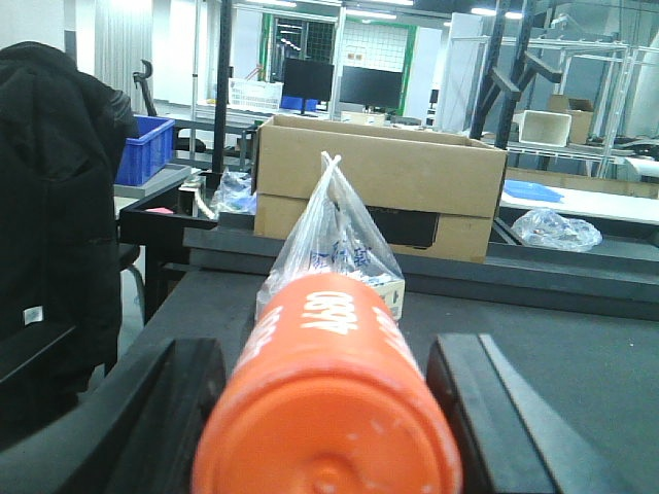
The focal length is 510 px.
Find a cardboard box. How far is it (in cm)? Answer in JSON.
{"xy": [408, 174], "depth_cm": 94.5}
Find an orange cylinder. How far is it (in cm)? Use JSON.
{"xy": [325, 411], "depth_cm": 8.5}
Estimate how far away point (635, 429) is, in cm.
64.6
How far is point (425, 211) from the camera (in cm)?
97.0
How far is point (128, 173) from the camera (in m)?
1.53
